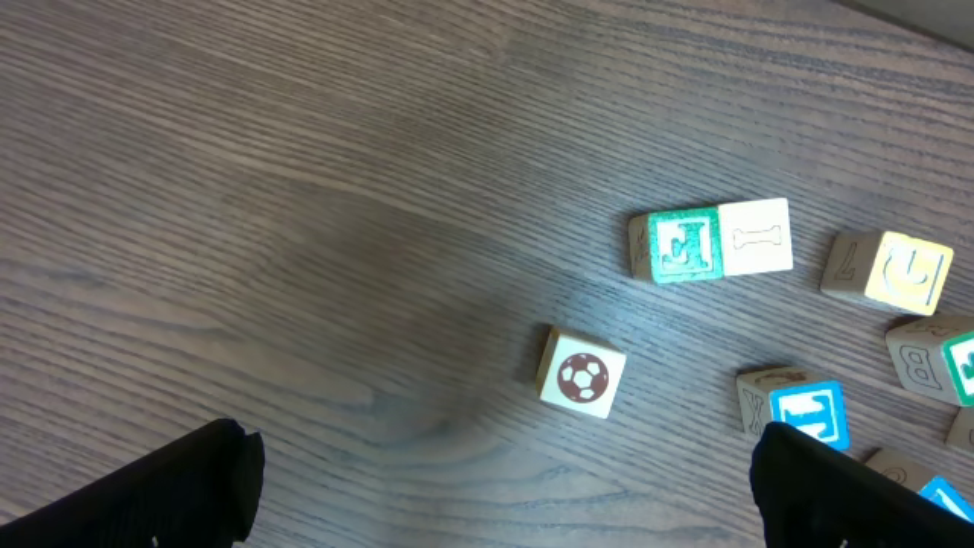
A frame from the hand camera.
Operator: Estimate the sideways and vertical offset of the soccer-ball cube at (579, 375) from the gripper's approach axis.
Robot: To line the gripper up with the soccer-ball cube at (579, 375) in its own frame, it should move 3.9cm right and 5.9cm down.
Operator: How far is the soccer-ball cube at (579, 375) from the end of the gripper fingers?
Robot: From the fingertips, the distance to the soccer-ball cube at (579, 375) comes to 12.3cm.
